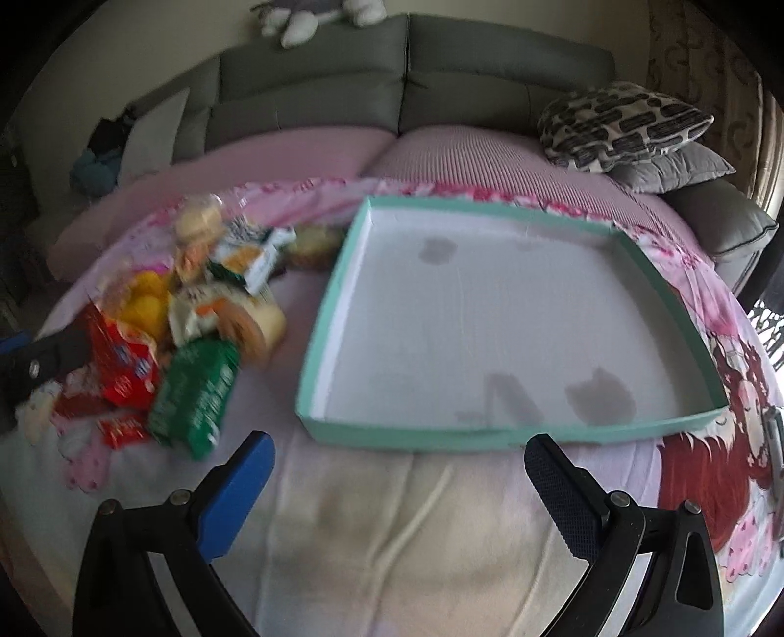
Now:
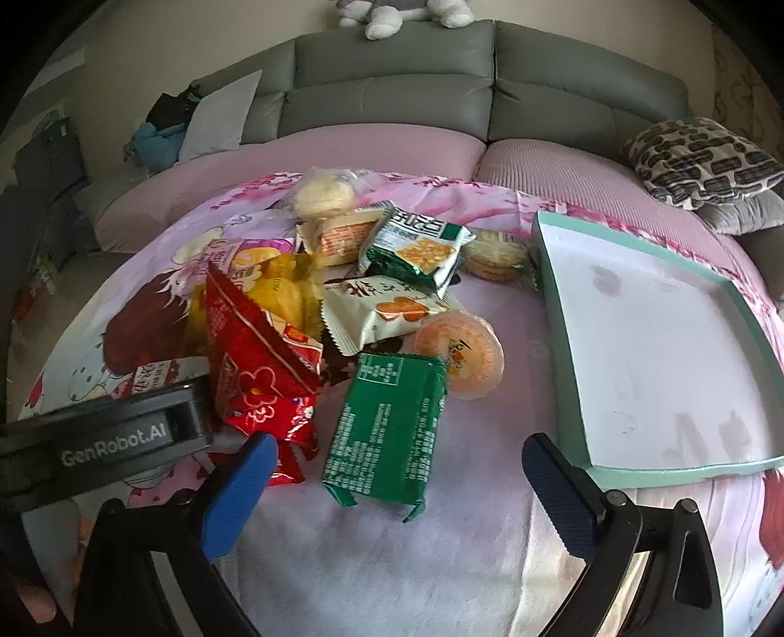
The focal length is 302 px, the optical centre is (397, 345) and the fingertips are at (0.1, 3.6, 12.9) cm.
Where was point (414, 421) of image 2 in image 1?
[198, 386]
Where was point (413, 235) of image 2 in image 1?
[238, 245]
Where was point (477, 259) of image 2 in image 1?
[293, 254]
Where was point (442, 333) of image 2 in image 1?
[227, 321]
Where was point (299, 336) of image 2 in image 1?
[138, 337]
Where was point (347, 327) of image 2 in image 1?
[181, 326]
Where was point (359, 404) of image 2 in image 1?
[172, 377]
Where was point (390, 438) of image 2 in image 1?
[183, 398]
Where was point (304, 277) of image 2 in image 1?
[174, 290]
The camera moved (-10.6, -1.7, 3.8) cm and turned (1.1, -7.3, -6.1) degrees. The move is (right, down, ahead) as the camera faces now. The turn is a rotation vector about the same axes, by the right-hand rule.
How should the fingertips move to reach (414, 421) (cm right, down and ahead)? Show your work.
Same point in image 1: (198, 386)
Lens distortion: too large to triangulate
Depth ≈ 12.2 cm
Right of the camera = (x − centre x) × depth ÷ focal length = (414 − 397) × 12.2 ÷ 302 = 0.7 cm
Down from the camera = (y − centre y) × depth ÷ focal length = (421 − 345) × 12.2 ÷ 302 = 3.1 cm
From the fingertips = (right, down, depth) − fingertips = (0.7, 3.1, 12.2) − (0.1, 3.6, 12.9) = (0.6, -0.5, -0.7) cm
Would the fingertips close on that exact spot? yes
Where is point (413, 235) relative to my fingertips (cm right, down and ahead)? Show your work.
Same point in image 1: (238, 245)
Lens distortion: too large to triangulate
Depth ≈ 19.6 cm
Right of the camera ≈ 1.1 cm
Down from the camera ≈ -7.5 cm
From the fingertips = (right, down, depth) − fingertips = (1.1, -7.5, 19.6) − (0.1, 3.6, 12.9) = (1.0, -11.1, 6.7) cm
Would the fingertips close on that exact spot? no
